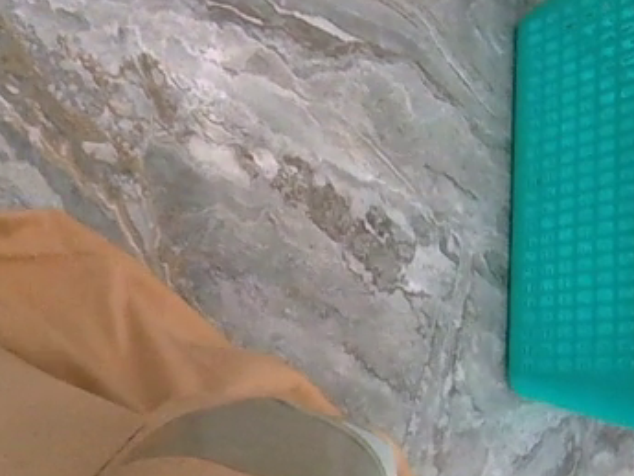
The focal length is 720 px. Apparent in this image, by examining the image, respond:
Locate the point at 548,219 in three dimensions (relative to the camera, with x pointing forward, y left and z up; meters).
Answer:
(0.506, -0.152, 0.011)

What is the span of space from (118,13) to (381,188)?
0.18m

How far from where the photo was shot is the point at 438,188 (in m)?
0.47

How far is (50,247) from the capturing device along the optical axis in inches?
9.68

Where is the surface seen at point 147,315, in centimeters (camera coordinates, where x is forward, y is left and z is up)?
(25.9, 6.2, -2.8)

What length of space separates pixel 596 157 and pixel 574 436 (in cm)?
23.2

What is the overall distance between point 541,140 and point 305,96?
21.3cm

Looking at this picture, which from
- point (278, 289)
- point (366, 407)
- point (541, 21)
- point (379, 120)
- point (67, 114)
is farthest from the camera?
point (541, 21)

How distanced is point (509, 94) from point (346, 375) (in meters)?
0.28

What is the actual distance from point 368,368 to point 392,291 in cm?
5.0

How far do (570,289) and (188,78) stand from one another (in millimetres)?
288

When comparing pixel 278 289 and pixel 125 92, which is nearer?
pixel 125 92

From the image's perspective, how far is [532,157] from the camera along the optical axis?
53.0 cm

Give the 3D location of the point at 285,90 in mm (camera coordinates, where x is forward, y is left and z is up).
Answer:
(371, 17, 73)

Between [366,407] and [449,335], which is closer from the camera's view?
[366,407]

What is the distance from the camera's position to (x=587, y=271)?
0.47m

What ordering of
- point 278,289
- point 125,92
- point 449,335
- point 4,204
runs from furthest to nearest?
point 449,335 > point 278,289 > point 125,92 > point 4,204

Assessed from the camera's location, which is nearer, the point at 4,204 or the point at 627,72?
the point at 4,204

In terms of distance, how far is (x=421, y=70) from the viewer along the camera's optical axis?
1.544 ft

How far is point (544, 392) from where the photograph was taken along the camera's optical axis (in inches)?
19.18

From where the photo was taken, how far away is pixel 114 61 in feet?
0.96

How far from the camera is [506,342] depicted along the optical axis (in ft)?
1.70

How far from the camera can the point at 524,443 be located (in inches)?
20.63
